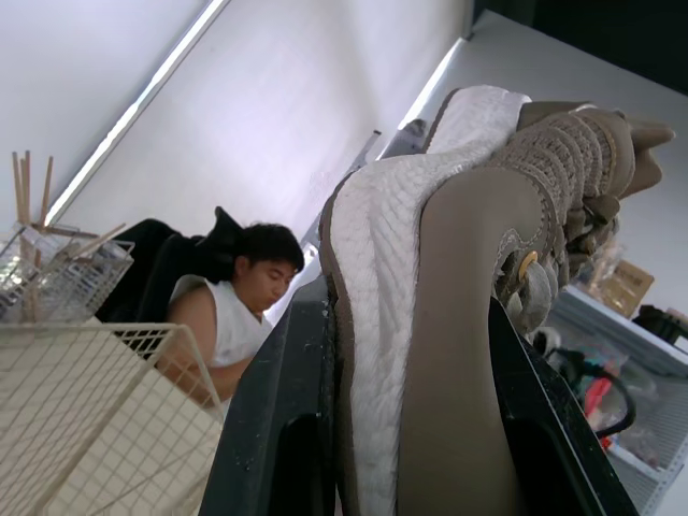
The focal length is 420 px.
Do you think the point at (x=496, y=254) or the point at (x=462, y=154) is closer to the camera?
the point at (x=496, y=254)
how about the point at (x=452, y=364), is it farther than 11 centimetres from the camera
no
Checking: how far is the point at (x=404, y=337) from the point at (x=259, y=257) (cm)? No need to be exact.
about 112 centimetres
Depth reading at the point at (x=259, y=257) (cm)? No need to be exact.
about 116 centimetres
distance from the point at (x=259, y=285) to the point at (x=462, y=154) (cm)? No need to be exact.
about 110 centimetres
